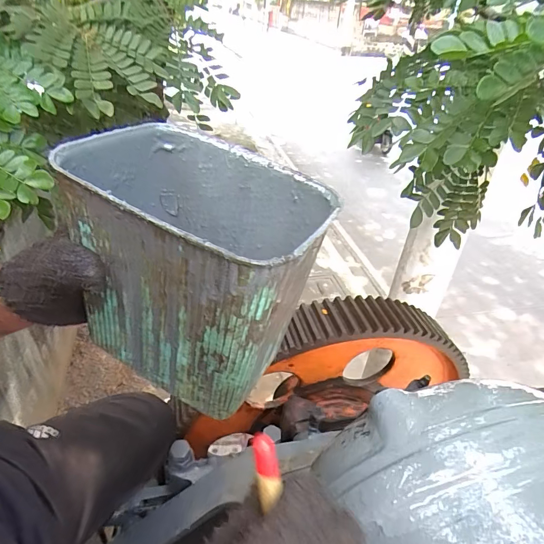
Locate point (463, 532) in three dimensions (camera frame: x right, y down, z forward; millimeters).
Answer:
(114, 156, 228)

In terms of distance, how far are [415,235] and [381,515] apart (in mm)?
950

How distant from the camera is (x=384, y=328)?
74.4cm

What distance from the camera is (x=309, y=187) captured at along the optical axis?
0.873 ft

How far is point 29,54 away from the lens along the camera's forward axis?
0.587m

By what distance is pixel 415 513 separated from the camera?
24.2 centimetres

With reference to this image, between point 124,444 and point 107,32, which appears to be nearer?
point 124,444

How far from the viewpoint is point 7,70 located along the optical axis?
0.546 meters

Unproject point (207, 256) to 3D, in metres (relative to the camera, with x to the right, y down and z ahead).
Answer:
(-0.031, -0.007, 0.186)

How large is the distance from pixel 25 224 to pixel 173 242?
61.7cm

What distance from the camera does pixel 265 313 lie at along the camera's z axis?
8.32 inches

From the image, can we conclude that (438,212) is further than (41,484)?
Yes

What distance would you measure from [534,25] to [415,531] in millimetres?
512

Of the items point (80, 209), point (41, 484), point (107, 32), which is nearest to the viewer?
point (80, 209)

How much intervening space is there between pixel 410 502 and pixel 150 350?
19.9 centimetres

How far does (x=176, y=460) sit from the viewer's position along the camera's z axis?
714 millimetres

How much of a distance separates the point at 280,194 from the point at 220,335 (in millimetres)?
118

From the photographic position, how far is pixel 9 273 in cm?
28.1

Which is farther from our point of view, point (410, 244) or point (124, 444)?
point (410, 244)

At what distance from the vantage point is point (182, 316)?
227mm

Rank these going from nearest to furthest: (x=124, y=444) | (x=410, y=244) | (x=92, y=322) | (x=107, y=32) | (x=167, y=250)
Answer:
(x=167, y=250) → (x=92, y=322) → (x=124, y=444) → (x=107, y=32) → (x=410, y=244)

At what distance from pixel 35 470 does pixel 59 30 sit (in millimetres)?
664

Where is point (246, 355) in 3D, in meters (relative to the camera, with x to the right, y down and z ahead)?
(-0.015, 0.051, 0.233)
